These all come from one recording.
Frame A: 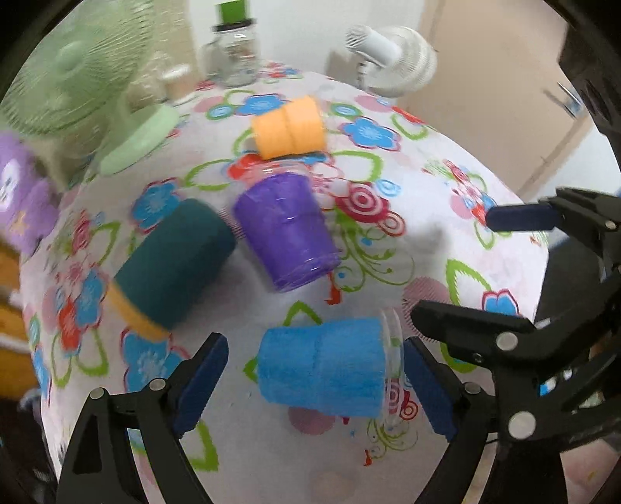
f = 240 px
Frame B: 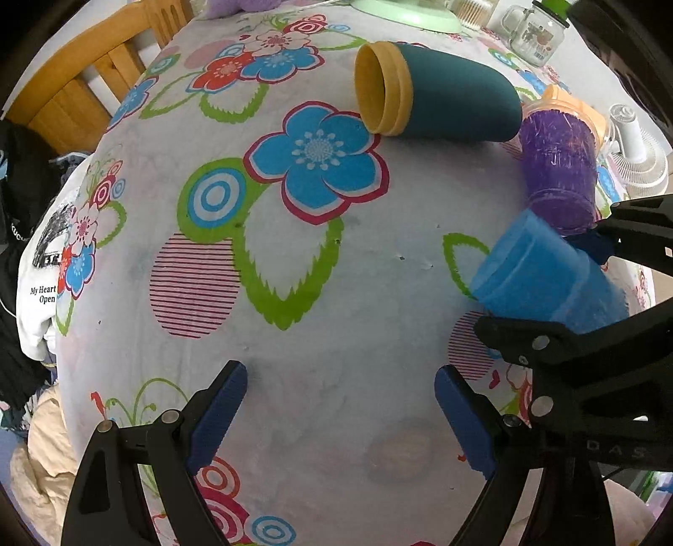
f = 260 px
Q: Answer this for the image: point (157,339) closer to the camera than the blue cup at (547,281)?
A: No.
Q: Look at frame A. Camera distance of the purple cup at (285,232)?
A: About 0.152m.
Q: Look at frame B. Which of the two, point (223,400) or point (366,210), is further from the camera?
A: Point (366,210).
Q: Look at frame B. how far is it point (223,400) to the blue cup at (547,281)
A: About 0.137m.
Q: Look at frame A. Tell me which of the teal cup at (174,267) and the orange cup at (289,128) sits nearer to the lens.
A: The teal cup.
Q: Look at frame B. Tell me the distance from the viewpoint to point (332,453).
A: About 0.113m.
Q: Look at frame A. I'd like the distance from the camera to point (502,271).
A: About 0.215m.
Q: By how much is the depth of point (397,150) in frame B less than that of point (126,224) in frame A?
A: 0.073m.
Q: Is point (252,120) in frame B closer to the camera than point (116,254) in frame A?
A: Yes.
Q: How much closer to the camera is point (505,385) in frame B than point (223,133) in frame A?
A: 0.151m.
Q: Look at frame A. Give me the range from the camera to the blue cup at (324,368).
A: About 0.118m.
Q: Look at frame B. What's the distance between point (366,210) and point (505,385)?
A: About 0.131m.
